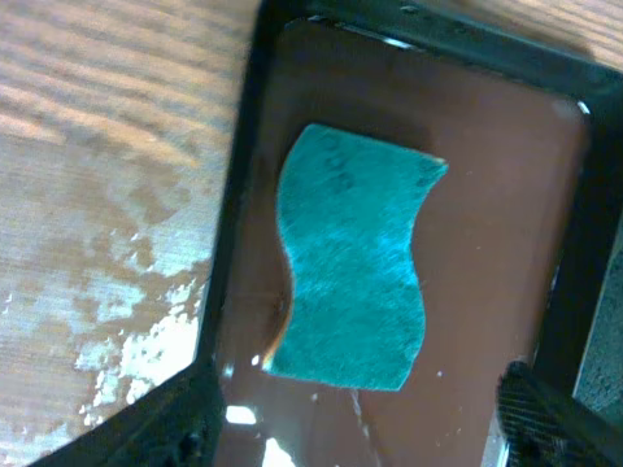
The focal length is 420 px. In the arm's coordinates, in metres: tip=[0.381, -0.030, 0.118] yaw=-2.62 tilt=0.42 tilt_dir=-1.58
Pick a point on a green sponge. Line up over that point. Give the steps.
Green sponge: at (358, 180)
Going straight down, the gripper lands at: (309, 286)
Gap right in the image ≈ 0.022 m
Gap up in the image ≈ 0.048 m
Image right, in the arm's axes = (cos(yaw), sin(yaw)) = (cos(-2.62), sin(-2.62)) = (-0.867, -0.498)
Image up, in the arm's axes = (-sin(yaw), cos(yaw)) = (0.498, -0.867)
Move = gap right × image right + gap up × image up = 0.022 × (-0.867, -0.498) + 0.048 × (0.498, -0.867) = (0.005, -0.053) m
Goal = tip + move = (0.381, -0.030) + (0.005, -0.053) = (0.386, -0.083) m
Length of the move = √(0.005² + (-0.053)²) = 0.053 m
Lined up before the move (within 0.02 m)? 0.053 ≥ 0.02, so no
